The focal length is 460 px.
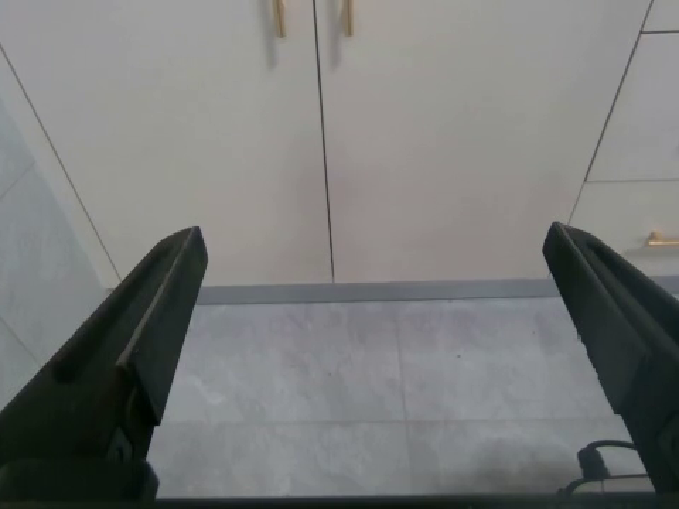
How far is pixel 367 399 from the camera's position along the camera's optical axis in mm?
847

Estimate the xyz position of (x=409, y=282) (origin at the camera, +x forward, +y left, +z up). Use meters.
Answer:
(0.993, -0.150, -0.059)

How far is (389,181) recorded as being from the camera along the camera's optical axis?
2.439 ft

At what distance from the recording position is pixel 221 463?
770 millimetres

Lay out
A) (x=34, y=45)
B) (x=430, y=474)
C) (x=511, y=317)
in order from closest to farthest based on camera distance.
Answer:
(x=34, y=45) < (x=430, y=474) < (x=511, y=317)

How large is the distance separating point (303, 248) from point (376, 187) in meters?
0.18

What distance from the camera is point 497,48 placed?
599mm

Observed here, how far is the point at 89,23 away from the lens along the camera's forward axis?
0.57 m

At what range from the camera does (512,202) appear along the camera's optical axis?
773mm

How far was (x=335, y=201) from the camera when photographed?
0.77 meters

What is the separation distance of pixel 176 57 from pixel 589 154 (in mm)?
619

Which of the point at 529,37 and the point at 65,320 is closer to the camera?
the point at 529,37

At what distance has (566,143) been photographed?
0.70 meters

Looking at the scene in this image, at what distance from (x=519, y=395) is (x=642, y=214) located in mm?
388

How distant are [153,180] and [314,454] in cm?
52.2

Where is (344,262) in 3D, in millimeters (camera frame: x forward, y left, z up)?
(870, -9, -15)

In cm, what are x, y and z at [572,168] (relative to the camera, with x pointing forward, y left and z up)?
(72.7, -36.9, 13.6)

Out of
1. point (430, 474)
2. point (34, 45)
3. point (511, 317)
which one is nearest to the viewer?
point (34, 45)

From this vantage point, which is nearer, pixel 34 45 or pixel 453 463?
pixel 34 45

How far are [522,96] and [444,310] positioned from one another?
1.591ft

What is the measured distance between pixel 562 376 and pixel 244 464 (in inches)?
23.59

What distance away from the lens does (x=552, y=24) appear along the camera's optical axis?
0.58m
